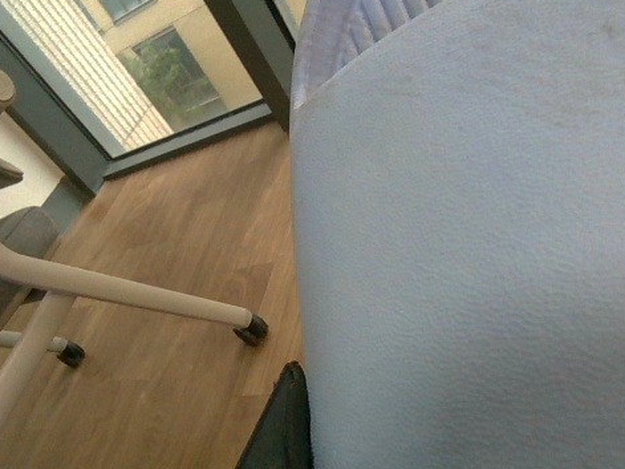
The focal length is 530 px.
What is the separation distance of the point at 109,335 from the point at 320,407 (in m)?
1.195

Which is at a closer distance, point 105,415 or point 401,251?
point 401,251

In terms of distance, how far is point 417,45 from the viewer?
0.079 metres

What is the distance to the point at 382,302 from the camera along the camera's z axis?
0.069 m

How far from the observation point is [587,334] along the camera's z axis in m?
0.061

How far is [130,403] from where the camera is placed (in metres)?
0.936

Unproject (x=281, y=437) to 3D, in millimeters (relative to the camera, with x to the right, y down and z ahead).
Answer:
(-4, 26, 67)

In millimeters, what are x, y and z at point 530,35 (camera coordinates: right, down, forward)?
(27, -25, 71)

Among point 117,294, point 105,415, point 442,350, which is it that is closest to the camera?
point 442,350

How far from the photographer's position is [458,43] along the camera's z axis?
0.075 metres

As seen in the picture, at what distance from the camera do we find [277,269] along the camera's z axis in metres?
1.004

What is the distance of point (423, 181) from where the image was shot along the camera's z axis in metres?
0.070

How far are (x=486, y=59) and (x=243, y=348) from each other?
0.861 m

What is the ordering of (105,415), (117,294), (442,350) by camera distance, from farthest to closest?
(105,415) → (117,294) → (442,350)

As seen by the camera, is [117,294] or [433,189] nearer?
[433,189]

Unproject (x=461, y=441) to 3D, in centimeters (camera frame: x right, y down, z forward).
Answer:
(1.7, 2.4, 6.1)

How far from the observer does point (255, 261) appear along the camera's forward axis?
1.063 metres

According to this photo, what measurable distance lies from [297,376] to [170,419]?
0.864 metres

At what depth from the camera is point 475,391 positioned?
0.061 m

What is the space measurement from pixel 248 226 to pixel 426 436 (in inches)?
44.58

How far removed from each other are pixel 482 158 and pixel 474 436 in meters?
0.033

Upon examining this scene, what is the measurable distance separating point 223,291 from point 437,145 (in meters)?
0.993

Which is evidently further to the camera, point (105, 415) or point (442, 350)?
point (105, 415)
